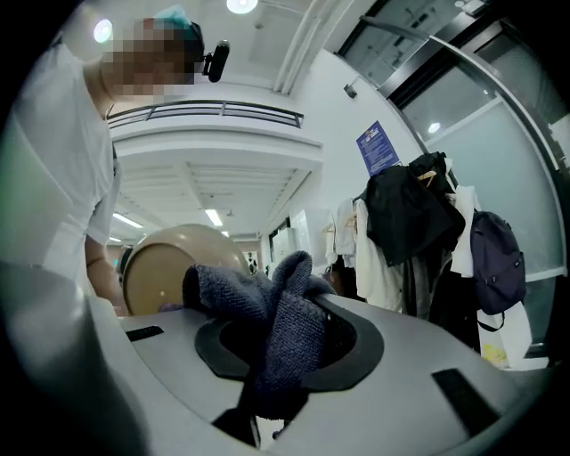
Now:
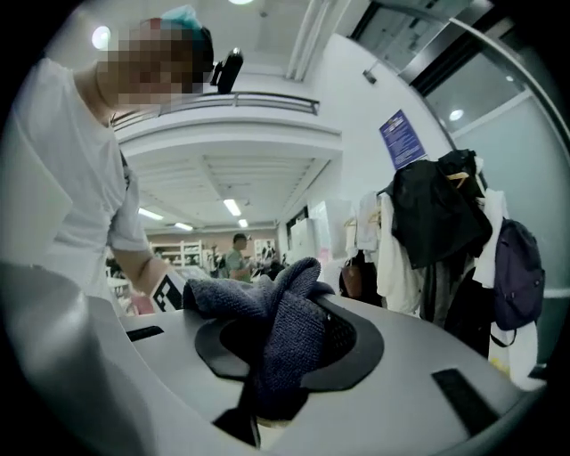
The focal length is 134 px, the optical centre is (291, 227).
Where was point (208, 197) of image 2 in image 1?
[190, 206]
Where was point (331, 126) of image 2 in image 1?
[313, 139]
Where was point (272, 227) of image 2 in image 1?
[255, 239]
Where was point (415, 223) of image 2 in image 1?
[388, 223]
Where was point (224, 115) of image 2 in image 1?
[211, 123]
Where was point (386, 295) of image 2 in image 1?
[367, 296]
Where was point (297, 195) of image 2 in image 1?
[280, 206]
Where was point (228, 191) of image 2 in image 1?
[210, 201]
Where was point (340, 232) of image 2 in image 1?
[320, 239]
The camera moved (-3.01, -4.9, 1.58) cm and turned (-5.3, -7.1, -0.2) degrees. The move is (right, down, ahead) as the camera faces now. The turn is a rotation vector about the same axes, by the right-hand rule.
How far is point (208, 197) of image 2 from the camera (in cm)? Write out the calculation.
In image 1: (190, 206)
Lens distortion: too large to triangulate
Depth ≈ 297.1 cm
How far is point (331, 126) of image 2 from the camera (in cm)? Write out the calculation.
In image 1: (313, 139)
Lens distortion: too large to triangulate
Depth ≈ 149.7 cm
